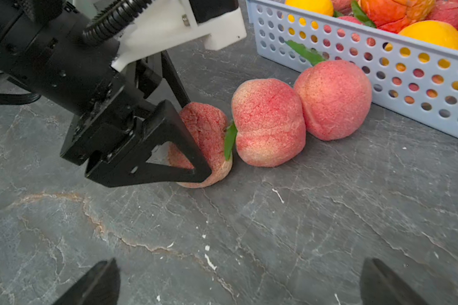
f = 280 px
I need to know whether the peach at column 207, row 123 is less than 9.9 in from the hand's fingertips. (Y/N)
Y

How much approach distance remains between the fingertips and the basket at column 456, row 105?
Roughly 15.3 cm.

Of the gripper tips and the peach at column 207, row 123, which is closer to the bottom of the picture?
The gripper tips are nearer the bottom of the picture than the peach at column 207, row 123.

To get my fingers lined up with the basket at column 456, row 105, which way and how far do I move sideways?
About 18.0 cm right, I think.

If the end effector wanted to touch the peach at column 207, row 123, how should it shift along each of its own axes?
Move the gripper 3.0 cm left, 3.1 cm down and 15.5 cm forward.

